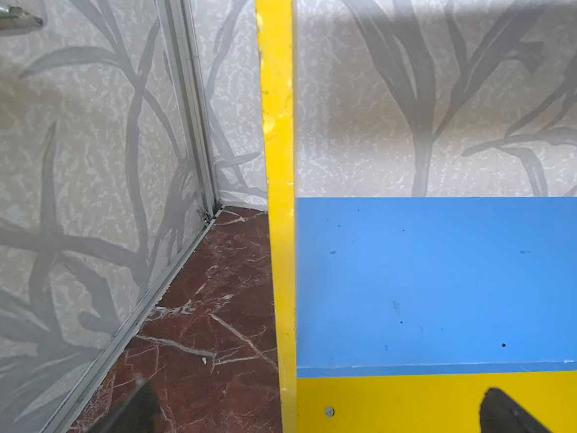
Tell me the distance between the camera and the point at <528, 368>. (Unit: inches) 8.2
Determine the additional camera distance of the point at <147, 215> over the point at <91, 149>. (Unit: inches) 4.2
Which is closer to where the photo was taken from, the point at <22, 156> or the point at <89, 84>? point at <22, 156>
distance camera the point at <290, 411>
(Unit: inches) 9.5
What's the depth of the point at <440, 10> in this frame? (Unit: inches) 16.7
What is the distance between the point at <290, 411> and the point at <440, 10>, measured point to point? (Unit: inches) 18.5
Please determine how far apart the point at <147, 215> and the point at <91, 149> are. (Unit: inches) 5.1
